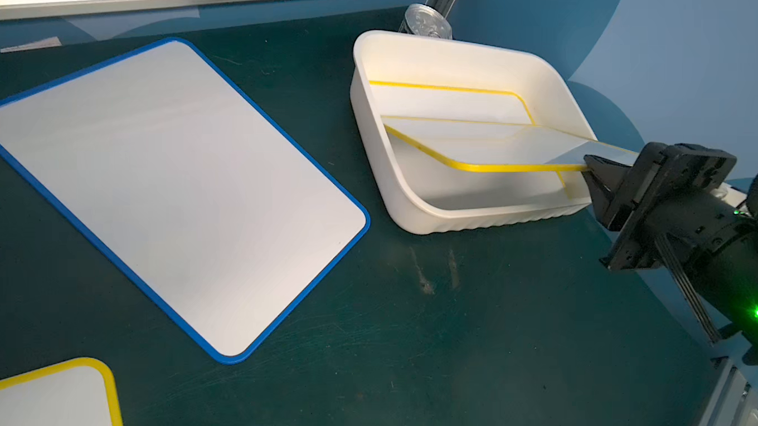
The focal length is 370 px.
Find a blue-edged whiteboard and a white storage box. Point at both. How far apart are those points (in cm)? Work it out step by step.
Blue-edged whiteboard: at (143, 143), depth ≈ 35.2 cm
White storage box: at (418, 76), depth ≈ 50.2 cm
Difference across the image ≈ 29.5 cm
Depth difference = 50.2 − 35.2 = 15.0 cm
Straight-line distance = √(difference across the image² + depth difference²) = √(29.5² + 15.0²) = 33.1 cm
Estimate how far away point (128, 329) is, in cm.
29.1
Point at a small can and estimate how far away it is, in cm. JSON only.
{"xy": [422, 22], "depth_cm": 50.2}
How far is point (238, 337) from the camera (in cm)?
31.7
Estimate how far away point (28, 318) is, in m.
0.271
